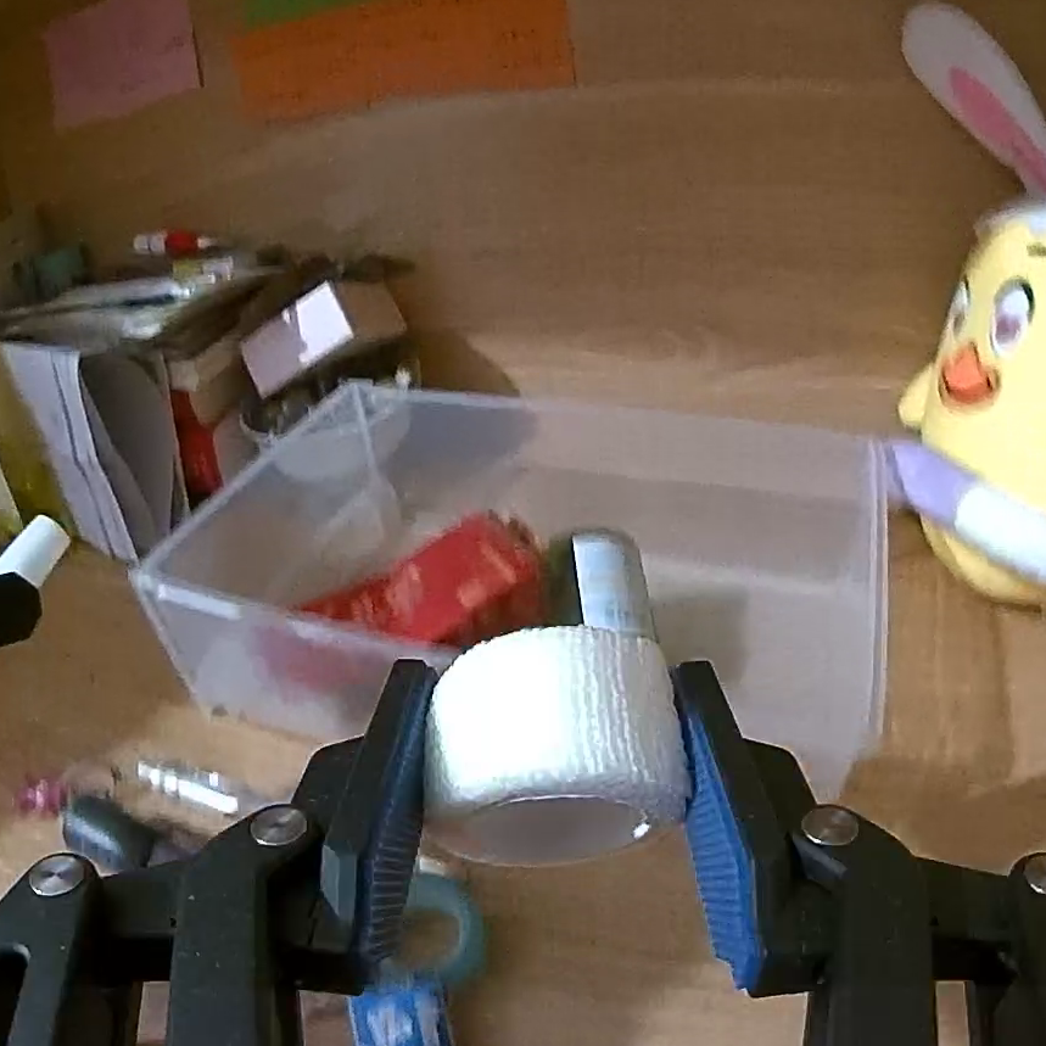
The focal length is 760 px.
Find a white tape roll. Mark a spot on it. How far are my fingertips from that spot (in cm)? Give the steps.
Where the fingertips would meet: at (550, 708), depth: about 12.9 cm
White tape roll: at (555, 732), depth: about 9.3 cm
Ahead = object depth - fingertip depth = 9.3 - 12.9 = -3.6 cm
Right of the fingertips: about 0.0 cm
Down from the fingertips: about -0.7 cm
Straight-line distance = sqrt(ahead^2 + right^2 + down^2) = sqrt((-3.6)^2 + 0.0^2 + (-0.7)^2) = 3.7 cm
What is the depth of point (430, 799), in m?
0.097
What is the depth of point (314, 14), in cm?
35.1
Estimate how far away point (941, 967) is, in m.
0.060
